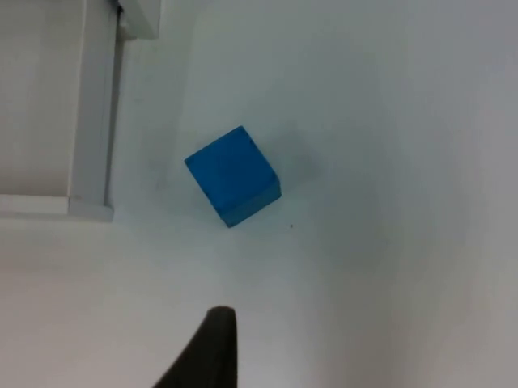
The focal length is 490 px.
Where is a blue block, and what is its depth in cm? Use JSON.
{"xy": [233, 175], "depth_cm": 33.9}
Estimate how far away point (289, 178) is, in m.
0.39
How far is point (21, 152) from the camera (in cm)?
41.3
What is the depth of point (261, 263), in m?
0.37
